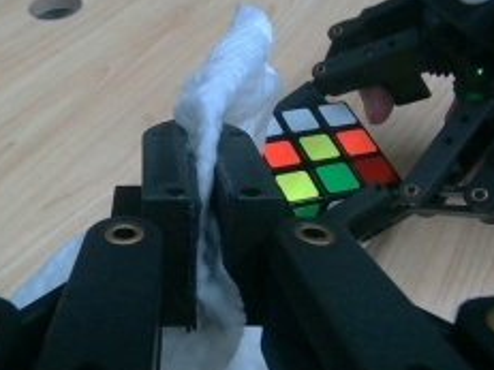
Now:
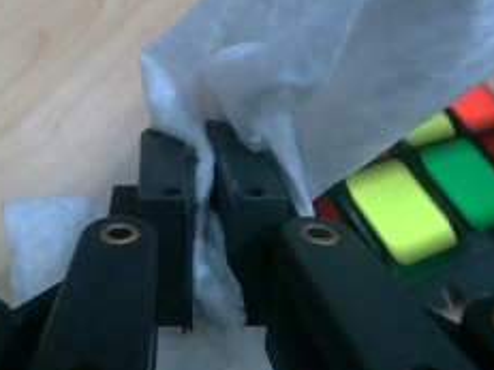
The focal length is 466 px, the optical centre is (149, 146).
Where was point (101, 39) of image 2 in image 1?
hidden
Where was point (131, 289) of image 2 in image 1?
on the gripper
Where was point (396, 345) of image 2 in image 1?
on the gripper
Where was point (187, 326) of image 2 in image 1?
on the gripper
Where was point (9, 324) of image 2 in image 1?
on the gripper
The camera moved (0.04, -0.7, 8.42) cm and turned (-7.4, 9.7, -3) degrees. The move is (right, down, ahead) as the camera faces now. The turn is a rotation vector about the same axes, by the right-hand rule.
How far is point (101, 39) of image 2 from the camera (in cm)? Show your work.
Same point in image 1: hidden, so can't triangulate
Estimated depth: about 23.3 cm
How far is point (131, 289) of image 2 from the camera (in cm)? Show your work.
Same point in image 1: it moves with the camera, so can't triangulate
Estimated depth: about 6.0 cm
